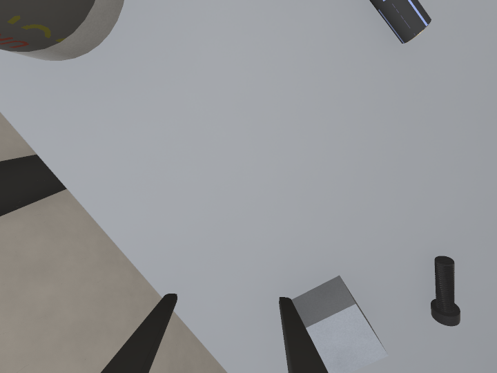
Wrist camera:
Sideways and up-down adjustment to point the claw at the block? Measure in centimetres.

Right by 5.5 centimetres and down by 0.4 centimetres

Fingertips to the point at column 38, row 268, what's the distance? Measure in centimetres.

44.0 centimetres

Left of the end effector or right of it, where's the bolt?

Right

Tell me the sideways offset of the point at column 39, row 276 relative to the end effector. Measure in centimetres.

Left by 34.0 centimetres

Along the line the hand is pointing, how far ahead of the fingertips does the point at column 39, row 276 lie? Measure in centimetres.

22.2 centimetres

